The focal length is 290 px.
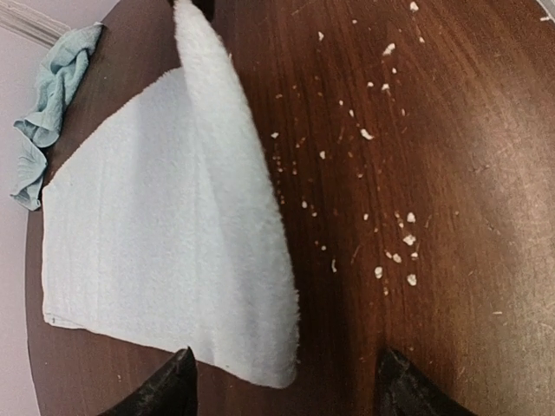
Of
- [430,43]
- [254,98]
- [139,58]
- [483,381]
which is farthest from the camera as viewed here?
[139,58]

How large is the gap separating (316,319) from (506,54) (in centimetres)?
14.4

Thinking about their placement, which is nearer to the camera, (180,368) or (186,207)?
(180,368)

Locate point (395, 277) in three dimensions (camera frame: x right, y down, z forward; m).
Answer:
(0.041, 0.023, 0.103)

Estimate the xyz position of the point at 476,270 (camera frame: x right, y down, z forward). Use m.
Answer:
(0.069, 0.019, 0.088)

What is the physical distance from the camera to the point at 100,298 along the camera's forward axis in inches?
7.70

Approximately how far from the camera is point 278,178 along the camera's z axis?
0.446ft

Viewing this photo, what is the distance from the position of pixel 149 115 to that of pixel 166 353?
0.565 ft

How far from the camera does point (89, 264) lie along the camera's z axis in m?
0.209

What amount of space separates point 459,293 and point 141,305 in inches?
6.97

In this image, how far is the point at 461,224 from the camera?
0.093 meters

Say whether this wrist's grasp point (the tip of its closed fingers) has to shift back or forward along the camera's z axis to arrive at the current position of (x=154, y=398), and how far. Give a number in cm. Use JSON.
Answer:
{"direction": "back", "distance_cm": 3.2}

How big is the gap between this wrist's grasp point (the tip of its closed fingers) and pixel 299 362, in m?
0.025

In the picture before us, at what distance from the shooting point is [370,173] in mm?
114

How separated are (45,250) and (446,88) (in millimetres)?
409

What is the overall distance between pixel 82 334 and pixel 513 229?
0.327 metres

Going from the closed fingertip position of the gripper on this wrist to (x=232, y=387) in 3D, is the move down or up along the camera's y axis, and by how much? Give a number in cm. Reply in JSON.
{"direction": "down", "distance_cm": 3.3}

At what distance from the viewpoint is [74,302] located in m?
0.219

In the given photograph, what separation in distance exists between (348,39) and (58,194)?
0.339 m

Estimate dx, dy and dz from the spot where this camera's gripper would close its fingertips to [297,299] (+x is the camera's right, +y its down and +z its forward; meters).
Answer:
(0.004, -0.018, 0.027)

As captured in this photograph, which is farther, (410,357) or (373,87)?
(373,87)

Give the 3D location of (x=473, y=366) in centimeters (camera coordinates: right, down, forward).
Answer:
(6.9, 5.4, 8.2)

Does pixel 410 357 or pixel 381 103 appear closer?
pixel 410 357

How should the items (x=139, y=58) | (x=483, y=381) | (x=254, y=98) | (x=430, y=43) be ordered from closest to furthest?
1. (x=483, y=381)
2. (x=430, y=43)
3. (x=254, y=98)
4. (x=139, y=58)

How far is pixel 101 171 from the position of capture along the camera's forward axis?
0.226 metres

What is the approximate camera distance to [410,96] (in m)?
0.110

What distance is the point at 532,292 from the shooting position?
7.6 centimetres
